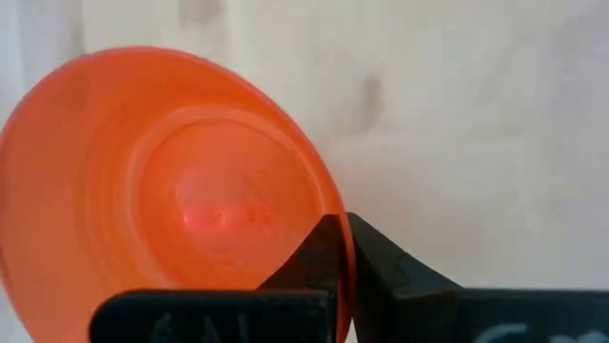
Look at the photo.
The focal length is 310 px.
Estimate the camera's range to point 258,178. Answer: Roughly 13.5 cm from the viewpoint.
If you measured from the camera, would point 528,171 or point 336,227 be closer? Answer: Going with point 336,227.
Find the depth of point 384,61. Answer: It's about 14.9 cm away.
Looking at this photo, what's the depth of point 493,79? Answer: Somewhere near 13.7 cm.
